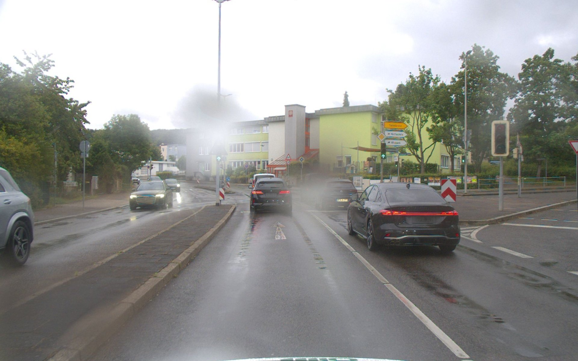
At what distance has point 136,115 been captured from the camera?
57598 millimetres

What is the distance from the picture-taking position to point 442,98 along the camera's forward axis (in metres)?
54.4

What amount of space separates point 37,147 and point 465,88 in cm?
4505

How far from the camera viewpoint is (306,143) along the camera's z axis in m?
78.4

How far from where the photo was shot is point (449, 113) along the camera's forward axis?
57.7 meters

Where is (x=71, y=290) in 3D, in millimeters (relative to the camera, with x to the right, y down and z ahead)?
(-2631, 1273, 5747)

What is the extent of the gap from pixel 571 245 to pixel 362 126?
61.1 meters

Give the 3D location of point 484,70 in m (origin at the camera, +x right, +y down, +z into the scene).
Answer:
(20.08, -10.70, 51.15)

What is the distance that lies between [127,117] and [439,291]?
5212 centimetres

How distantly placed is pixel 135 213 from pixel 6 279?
14700 mm

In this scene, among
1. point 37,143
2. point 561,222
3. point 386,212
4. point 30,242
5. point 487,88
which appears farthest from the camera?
point 487,88

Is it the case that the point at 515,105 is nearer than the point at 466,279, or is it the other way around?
the point at 466,279

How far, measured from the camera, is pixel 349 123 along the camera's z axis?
72.7 meters

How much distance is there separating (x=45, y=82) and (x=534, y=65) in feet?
157

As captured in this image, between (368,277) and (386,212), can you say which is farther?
(386,212)

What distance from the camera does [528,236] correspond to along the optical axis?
1279cm

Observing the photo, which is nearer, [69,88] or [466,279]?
[466,279]

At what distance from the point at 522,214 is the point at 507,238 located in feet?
21.8

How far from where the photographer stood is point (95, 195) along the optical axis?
40077 millimetres

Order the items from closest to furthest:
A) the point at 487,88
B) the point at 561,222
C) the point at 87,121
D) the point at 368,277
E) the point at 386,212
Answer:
the point at 368,277 < the point at 386,212 < the point at 561,222 < the point at 87,121 < the point at 487,88

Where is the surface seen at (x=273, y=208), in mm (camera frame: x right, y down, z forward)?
(-879, 1248, 20951)

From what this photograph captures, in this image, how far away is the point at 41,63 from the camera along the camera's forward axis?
128 feet

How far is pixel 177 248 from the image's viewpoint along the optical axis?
9.39m
